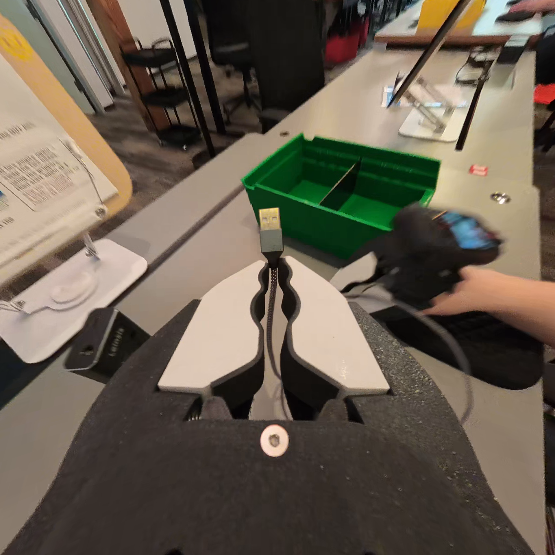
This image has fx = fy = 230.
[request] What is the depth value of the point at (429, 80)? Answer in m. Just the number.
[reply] 1.002
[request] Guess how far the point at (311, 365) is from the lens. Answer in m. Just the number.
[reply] 0.069
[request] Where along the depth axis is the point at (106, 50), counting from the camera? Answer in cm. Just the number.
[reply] 331.4
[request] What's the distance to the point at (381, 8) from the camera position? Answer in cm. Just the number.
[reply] 473.9
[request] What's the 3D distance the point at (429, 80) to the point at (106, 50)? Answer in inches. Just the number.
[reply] 178.5
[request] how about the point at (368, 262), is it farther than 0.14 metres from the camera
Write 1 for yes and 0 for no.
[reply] 1
